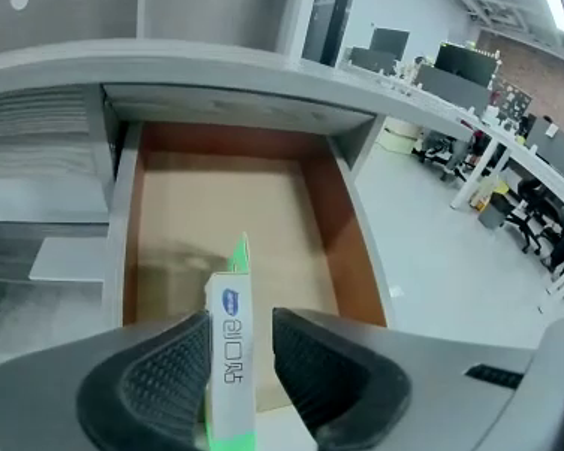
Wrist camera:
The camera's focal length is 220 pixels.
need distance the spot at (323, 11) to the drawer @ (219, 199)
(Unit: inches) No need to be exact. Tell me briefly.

Straight line: 152 in.

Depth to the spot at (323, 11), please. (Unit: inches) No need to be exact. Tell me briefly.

Approximately 99 in.

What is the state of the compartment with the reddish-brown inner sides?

Pulled open

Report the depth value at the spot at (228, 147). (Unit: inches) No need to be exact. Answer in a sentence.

It's roughly 9 in from the lens.

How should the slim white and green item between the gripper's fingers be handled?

It should be gripped gently by its sides so that the thin packaging is not crushed.

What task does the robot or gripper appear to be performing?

Moving a small carton at a drawer

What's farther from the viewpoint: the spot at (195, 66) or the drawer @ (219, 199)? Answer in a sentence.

The drawer @ (219, 199) sits farther back.

